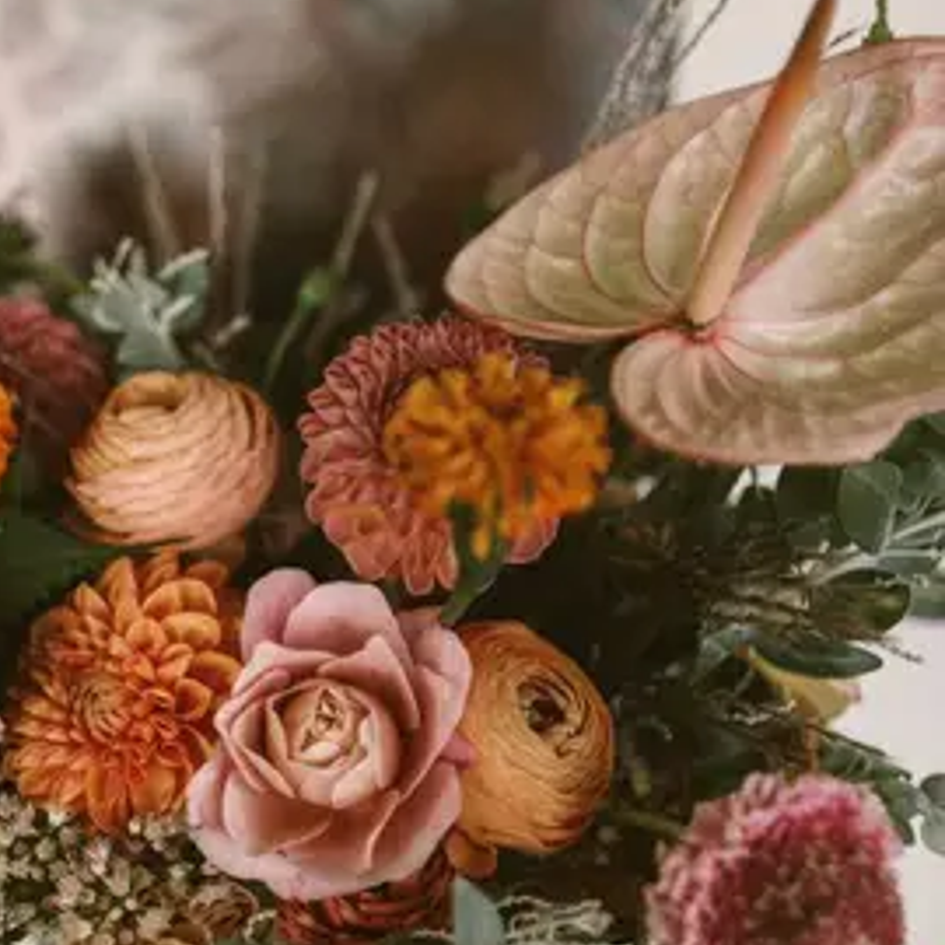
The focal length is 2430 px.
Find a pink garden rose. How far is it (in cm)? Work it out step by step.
Position in the image: (334, 743)
Edge pixels: (292, 897), (372, 589)
Size in pixels = √((372 - 292)² + (897 - 589)²) = 318 px
Actual size ≈ 8.8 cm
Depth = focal length × actual size / size in pixels = 2430 × 8.8 / 318 = 67.2 cm
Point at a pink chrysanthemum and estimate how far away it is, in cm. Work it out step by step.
Position in the image: (365, 463)
Edge pixels: (379, 579), (400, 323)
Size in pixels = √((400 - 379)² + (579 - 323)²) = 257 px
Actual size ≈ 7.2 cm
Depth = focal length × actual size / size in pixels = 2430 × 7.2 / 257 = 68.1 cm
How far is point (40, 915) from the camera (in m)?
0.736
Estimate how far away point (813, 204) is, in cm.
68.8
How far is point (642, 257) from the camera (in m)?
0.683
